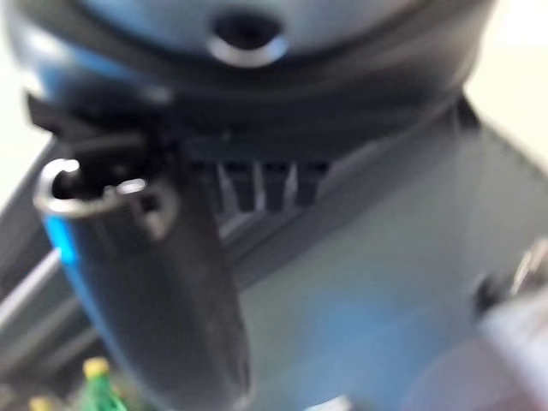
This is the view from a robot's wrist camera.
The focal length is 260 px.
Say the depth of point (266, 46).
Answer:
4.5 cm.
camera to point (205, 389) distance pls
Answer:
7.3 cm.
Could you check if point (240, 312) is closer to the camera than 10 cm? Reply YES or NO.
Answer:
YES.
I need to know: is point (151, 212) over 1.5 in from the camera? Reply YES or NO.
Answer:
YES.
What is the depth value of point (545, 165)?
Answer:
27.6 cm.
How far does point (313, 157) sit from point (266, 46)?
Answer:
2.6 cm.
